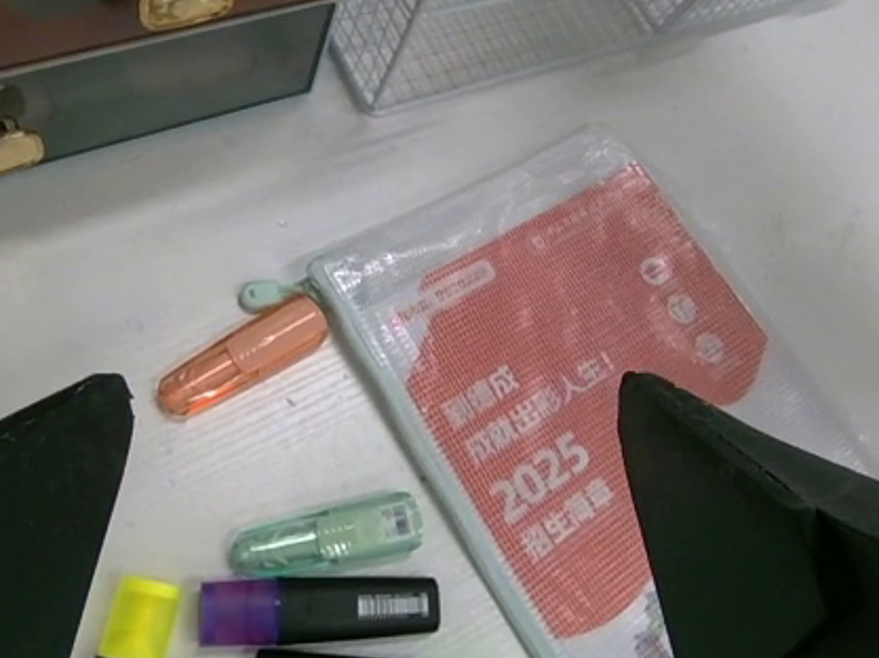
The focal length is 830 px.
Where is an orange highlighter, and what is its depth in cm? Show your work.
Pixel: (283, 332)
Edge pixels: (161, 402), (320, 315)
Apparent size = sqrt((320 - 161)^2 + (402 - 315)^2) = 181 px
True size ≈ 8.4 cm
Depth = focal length * true size / apparent size = 830 * 8.4 / 181 = 38.5 cm
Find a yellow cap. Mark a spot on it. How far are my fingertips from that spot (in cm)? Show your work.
Where the fingertips would meet: at (367, 390), depth ≈ 14.9 cm
Yellow cap: at (144, 614), depth ≈ 32.9 cm
Ahead = object depth - fingertip depth = 32.9 - 14.9 = 18.0 cm
Right of the fingertips ≈ -9.7 cm
Down from the fingertips ≈ 11.0 cm
Total distance = sqrt(ahead^2 + right^2 + down^2) = sqrt(18.0^2 + (-9.7)^2 + 11.0^2) = 23.2 cm
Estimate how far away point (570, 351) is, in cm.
44.2
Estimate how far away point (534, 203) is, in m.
0.470
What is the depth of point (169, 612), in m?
0.335
